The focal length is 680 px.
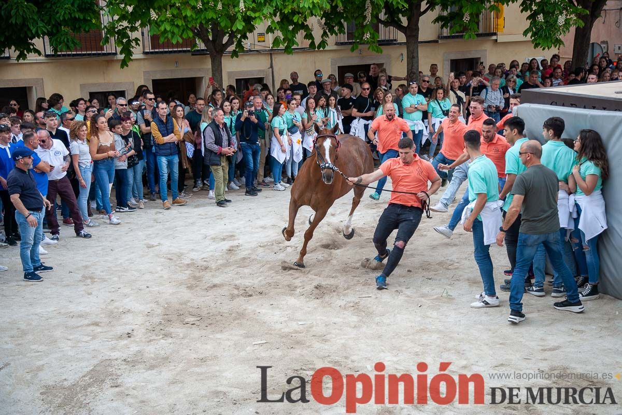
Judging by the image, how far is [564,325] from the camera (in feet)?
23.3

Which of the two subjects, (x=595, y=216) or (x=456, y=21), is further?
(x=456, y=21)

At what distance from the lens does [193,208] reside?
12.9m

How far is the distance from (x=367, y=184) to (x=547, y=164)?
232 centimetres

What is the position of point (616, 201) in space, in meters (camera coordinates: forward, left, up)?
(7.61, -3.40, 0.07)

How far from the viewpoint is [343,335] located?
7.06 metres

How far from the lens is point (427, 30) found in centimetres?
2247

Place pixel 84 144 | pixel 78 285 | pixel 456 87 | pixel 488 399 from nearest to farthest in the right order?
pixel 488 399
pixel 78 285
pixel 84 144
pixel 456 87

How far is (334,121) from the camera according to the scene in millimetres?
15070

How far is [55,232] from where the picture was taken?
1084cm

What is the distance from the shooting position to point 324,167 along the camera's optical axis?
8969 mm

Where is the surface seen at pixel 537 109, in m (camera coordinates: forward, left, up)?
(8.70, -2.89, 1.24)

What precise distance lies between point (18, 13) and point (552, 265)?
34.3ft

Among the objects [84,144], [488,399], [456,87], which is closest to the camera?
[488,399]

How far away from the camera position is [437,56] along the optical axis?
2281 centimetres

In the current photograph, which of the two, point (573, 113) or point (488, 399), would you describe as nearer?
point (488, 399)

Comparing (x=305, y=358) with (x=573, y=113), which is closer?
(x=305, y=358)

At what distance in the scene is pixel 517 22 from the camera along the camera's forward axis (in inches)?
932

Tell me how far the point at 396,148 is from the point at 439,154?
1.03m

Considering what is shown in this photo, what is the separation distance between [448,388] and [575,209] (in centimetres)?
310

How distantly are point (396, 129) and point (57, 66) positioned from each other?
1026 centimetres

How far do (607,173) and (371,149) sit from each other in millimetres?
9149

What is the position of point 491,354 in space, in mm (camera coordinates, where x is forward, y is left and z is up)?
(6477, -1707, -1387)
